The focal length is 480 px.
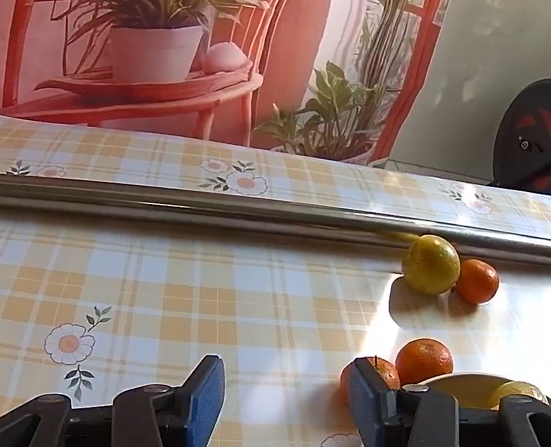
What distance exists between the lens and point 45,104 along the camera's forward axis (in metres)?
0.552

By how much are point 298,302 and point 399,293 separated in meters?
0.087

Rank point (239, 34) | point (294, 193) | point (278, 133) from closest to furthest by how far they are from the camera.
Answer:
point (294, 193) < point (239, 34) < point (278, 133)

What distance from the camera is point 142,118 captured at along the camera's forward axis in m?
0.656

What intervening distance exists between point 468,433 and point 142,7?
60.1cm

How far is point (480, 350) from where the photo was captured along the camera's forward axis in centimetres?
33.0

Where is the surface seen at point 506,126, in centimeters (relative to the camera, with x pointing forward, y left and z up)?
(141.5, -75.4, 33.0)

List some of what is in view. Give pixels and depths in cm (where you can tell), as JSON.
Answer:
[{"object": "checked tablecloth", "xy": [37, 281], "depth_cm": 29.2}, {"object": "plate", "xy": [457, 383]}, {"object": "long metal pole", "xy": [166, 203], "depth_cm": 35.3}]

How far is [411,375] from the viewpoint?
27.5 centimetres

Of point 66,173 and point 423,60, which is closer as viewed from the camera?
point 66,173

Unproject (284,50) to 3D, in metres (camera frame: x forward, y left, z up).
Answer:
(0.770, -0.014, 0.293)

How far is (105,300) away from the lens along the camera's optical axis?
0.967ft

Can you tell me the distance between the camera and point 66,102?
568mm

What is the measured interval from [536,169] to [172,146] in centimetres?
116.3

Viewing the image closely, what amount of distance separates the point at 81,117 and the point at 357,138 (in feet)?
2.048

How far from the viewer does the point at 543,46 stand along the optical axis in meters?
1.362

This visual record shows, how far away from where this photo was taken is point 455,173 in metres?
1.645

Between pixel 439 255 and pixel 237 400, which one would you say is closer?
pixel 237 400
